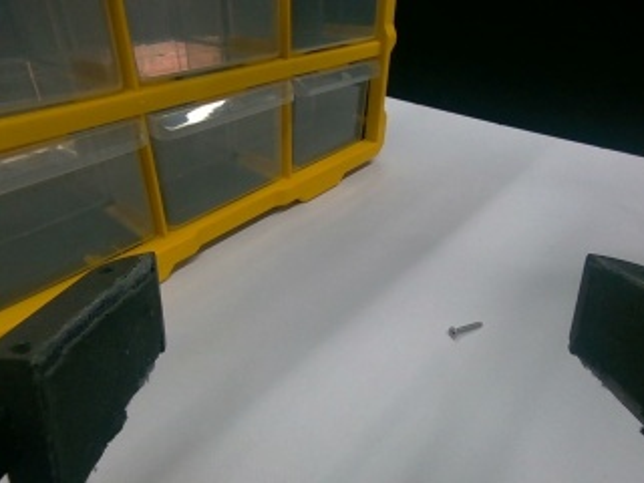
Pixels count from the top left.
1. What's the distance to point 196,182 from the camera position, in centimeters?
Approximately 30cm.
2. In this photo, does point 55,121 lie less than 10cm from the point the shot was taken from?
Nope.
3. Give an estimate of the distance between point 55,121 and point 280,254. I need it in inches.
That's roughly 6in.
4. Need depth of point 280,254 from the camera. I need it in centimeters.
About 32cm.
